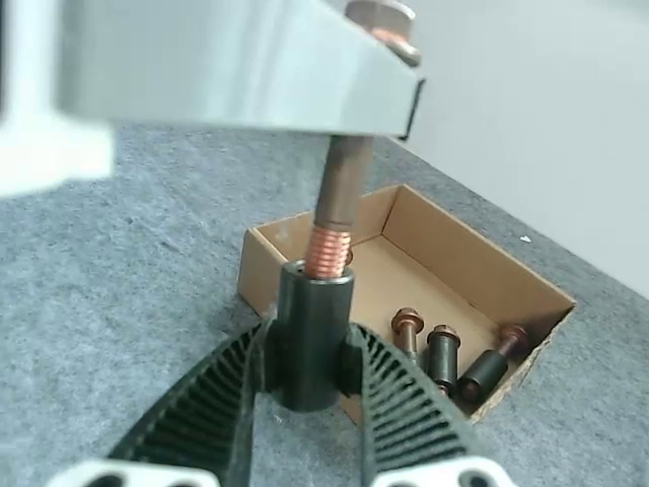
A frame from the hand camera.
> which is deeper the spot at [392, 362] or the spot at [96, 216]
The spot at [96, 216].
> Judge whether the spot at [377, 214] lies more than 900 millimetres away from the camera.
No.
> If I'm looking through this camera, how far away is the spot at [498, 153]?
Approx. 473 millimetres.
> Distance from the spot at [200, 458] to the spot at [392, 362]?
Approx. 46 millimetres.
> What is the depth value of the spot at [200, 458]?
Approx. 78 millimetres.
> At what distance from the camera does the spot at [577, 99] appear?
Approx. 411 millimetres.
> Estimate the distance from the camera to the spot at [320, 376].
Approx. 114 millimetres.
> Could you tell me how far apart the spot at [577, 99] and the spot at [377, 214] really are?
Approx. 218 millimetres.
